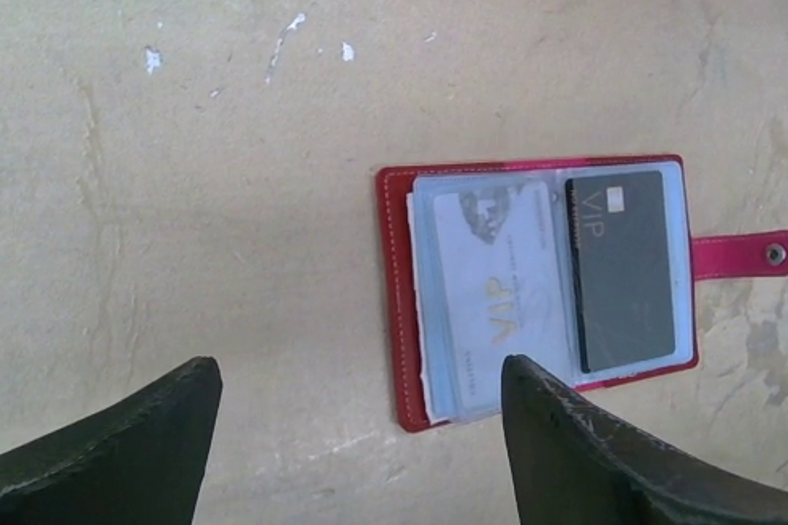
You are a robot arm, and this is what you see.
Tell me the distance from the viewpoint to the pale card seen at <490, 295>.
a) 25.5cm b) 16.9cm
a

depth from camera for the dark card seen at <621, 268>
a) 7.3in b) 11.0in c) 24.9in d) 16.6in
b

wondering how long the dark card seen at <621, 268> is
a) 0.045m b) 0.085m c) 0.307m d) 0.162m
b

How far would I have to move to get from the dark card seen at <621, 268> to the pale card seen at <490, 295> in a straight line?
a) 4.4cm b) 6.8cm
b

